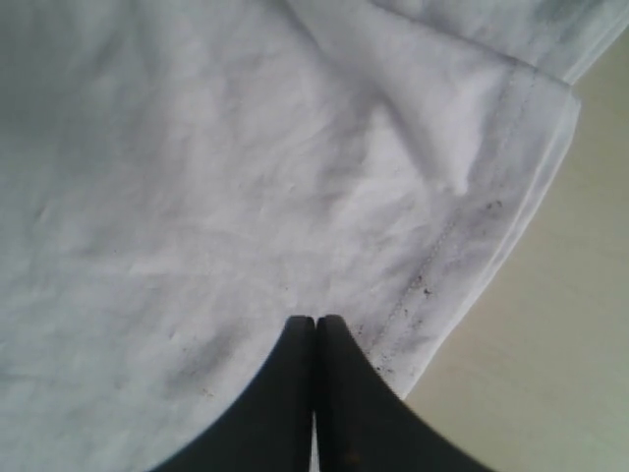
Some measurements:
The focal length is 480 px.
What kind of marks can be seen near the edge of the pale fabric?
Small dark specks

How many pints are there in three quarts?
6 pints

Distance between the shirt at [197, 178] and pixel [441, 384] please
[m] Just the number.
0.125

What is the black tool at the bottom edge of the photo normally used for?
It is used for grasping and holding objects.

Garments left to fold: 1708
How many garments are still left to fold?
1708 garments

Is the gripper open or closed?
The gripper is closed.

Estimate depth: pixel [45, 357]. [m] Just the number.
0.199

